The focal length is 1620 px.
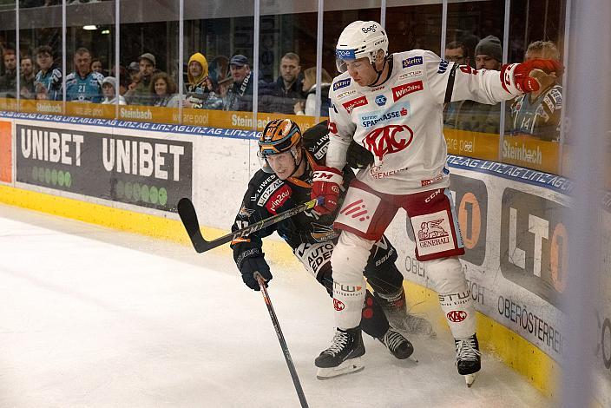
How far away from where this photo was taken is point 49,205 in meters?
14.6

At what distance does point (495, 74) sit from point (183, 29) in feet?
23.5

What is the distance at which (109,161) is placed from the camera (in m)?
13.3

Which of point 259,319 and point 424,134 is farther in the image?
point 259,319

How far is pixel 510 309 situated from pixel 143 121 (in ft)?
23.4

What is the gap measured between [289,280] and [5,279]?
1.65 meters

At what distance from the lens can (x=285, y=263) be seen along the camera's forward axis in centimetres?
1016

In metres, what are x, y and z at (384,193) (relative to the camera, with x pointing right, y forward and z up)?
(0.29, 5.99, 0.04)

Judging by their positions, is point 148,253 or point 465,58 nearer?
point 465,58

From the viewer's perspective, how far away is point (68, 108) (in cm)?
1482

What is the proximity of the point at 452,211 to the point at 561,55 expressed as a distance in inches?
55.1

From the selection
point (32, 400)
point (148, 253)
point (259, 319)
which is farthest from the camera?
point (148, 253)

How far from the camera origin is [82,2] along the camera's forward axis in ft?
47.5

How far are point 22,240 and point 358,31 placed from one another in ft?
22.6

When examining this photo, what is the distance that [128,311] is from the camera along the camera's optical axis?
804 cm

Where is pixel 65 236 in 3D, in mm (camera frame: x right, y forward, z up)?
(-1817, 12271, -246)

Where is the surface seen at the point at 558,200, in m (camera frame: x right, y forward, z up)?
(0.81, 5.19, 0.01)

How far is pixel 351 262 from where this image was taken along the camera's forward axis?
5.87 metres

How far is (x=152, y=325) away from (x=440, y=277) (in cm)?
216

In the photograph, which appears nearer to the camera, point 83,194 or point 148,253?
point 148,253

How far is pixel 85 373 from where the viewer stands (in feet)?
19.8

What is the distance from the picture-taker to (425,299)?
25.6 feet

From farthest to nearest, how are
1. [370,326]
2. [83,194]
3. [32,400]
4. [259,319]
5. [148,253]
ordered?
[83,194]
[148,253]
[259,319]
[370,326]
[32,400]
